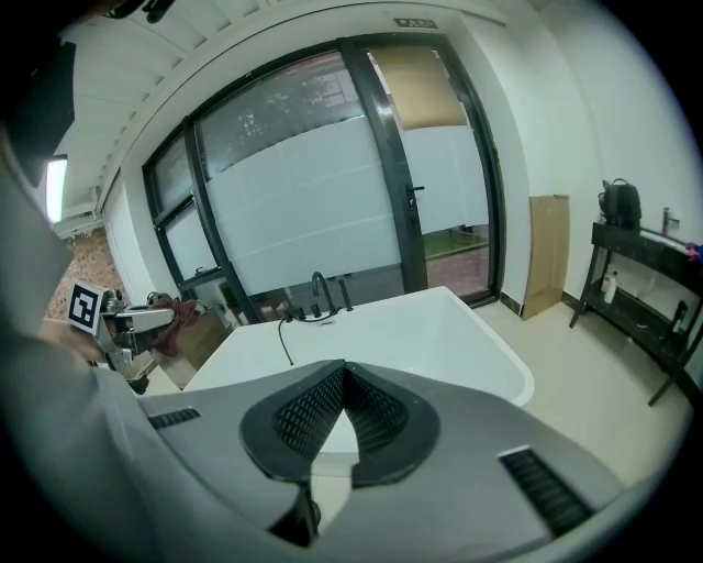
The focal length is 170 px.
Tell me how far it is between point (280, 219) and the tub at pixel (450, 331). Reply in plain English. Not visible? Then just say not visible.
I get 140 centimeters.
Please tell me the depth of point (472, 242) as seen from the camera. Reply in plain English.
The depth is 119 centimeters.
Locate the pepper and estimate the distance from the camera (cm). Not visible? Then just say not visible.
not visible
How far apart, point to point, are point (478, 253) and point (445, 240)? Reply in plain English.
My estimate is 36 centimeters.
